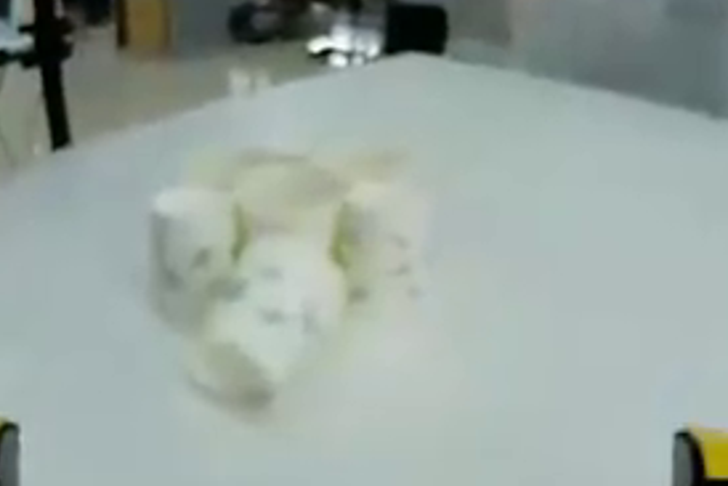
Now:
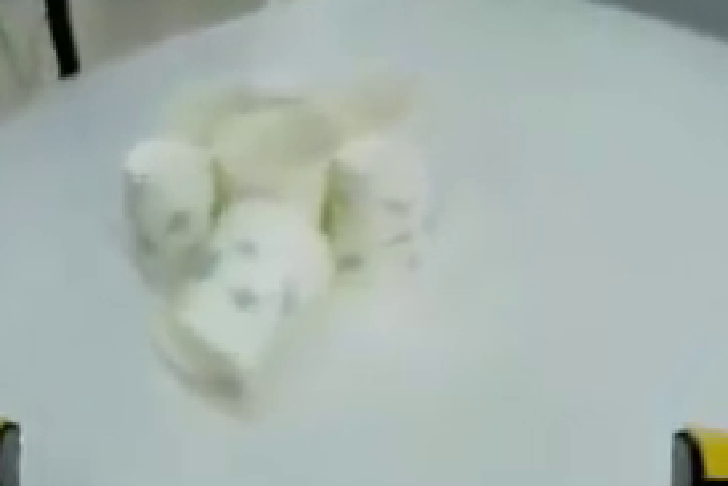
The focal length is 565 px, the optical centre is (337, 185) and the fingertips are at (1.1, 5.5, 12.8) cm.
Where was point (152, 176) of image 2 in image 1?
[180, 215]
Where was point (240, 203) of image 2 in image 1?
[260, 238]
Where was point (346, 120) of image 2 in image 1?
[348, 174]
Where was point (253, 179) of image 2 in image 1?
[272, 217]
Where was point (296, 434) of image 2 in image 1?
[321, 439]
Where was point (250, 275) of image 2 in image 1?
[278, 297]
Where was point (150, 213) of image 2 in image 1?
[177, 249]
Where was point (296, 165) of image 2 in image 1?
[308, 207]
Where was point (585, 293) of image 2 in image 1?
[570, 320]
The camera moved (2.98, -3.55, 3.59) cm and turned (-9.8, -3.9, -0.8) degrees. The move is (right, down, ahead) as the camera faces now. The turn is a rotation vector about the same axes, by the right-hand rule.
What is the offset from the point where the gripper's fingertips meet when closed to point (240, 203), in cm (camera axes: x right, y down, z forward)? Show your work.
Same point in image 1: (260, 238)
Lens distortion: small
With the camera's turn undone = (260, 238) rotated by (9.8, 3.9, 0.8) degrees = (299, 140)
Parallax in y = 140 - 203 = -63 px
Pixels from centre = 140 - 185 = -45 px
Depth = (focal length * move down - pixels from centre * move ahead) / parallax = (565 * (-3.55) - (-45) * 3.59) / (-63) = (-2005.75 - (-161.55)) / (-63) = -1844.2 / (-63) = 29.3 cm
Right of the camera = (x - centre x) * depth / focal length = (240 - 337) * 29.3 / 565 = -5.0 cm
Down from the camera = (y - centre y) * depth / focal length = (203 - 185) * 29.3 / 565 = 0.9 cm
From the fingertips = (right, down, depth) - fingertips = (-5.0, 0.9, 29.3) - (1.1, 5.5, 12.8) = (-6.1, -4.6, 16.5) cm
Is that point where the fingertips would close? no
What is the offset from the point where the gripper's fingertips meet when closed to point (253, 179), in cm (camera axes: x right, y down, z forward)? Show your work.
Same point in image 1: (272, 217)
Lens distortion: small
With the camera's turn undone = (272, 217) rotated by (9.8, 3.9, 0.8) degrees = (311, 119)
Parallax in y = 119 - 179 = -60 px
Pixels from centre = 119 - 185 = -66 px
Depth = (focal length * move down - pixels from centre * move ahead) / parallax = (565 * (-3.55) - (-66) * 3.59) / (-60) = (-2005.75 - (-236.94)) / (-60) = -1768.81 / (-60) = 29.5 cm
Right of the camera = (x - centre x) * depth / focal length = (253 - 337) * 29.5 / 565 = -4.4 cm
Down from the camera = (y - centre y) * depth / focal length = (179 - 185) * 29.5 / 565 = -0.3 cm
From the fingertips = (right, down, depth) - fingertips = (-4.4, -0.3, 29.5) - (1.1, 5.5, 12.8) = (-5.5, -5.8, 16.7) cm
Is that point where the fingertips would close? no
